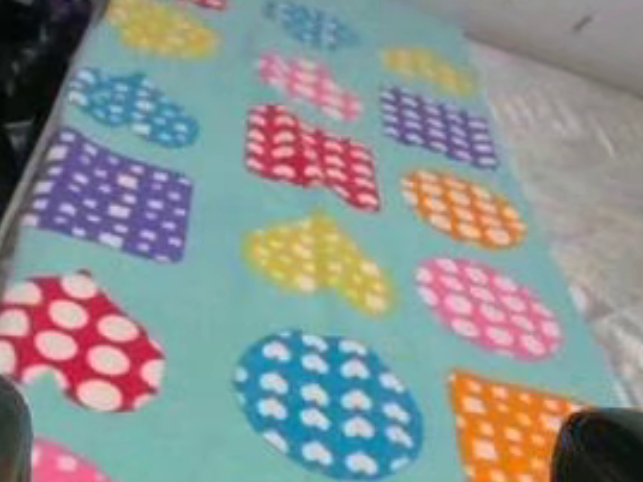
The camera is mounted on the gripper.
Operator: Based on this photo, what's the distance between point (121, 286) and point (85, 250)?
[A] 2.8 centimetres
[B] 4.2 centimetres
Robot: B
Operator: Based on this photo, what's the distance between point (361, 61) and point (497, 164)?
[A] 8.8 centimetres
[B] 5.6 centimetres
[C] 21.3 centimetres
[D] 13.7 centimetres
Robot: C
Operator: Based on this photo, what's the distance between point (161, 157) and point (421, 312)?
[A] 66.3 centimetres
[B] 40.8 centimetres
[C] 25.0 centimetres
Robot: C
